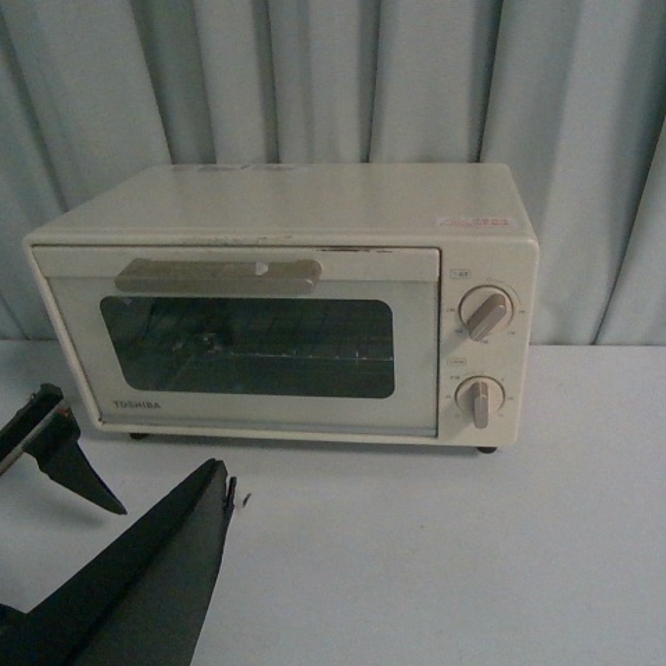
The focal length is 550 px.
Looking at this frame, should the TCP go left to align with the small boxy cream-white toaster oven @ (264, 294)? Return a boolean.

true

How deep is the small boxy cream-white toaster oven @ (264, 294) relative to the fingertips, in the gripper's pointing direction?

Approximately 25.1 cm.

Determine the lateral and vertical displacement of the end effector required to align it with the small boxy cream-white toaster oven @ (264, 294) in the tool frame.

Left by 8.7 cm / down by 8.6 cm.

